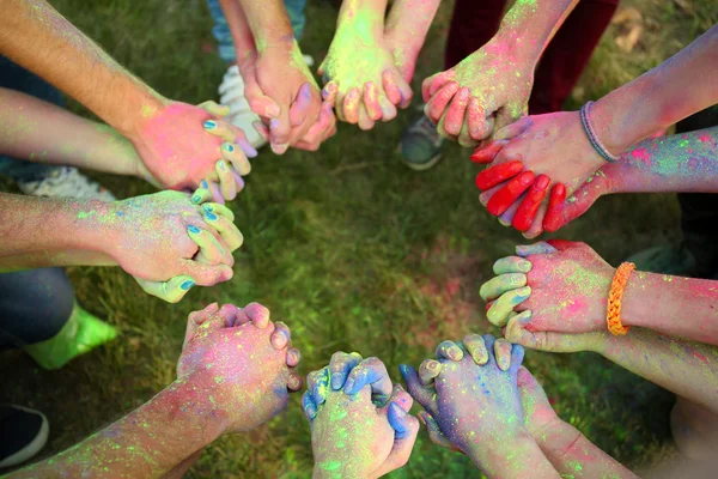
The white sneaker at <67, 186> sits 1.78 m from the camera.
The gray sneaker at <421, 145> sits 1.88 m from the camera.
The depth of the spot at <592, 367> is 1.79 m.
The distance between the lens and the spot at <669, 1> is 2.12 m.
The nearer to the camera, of the spot at <121, 373> and the spot at <682, 311>, is the spot at <682, 311>.
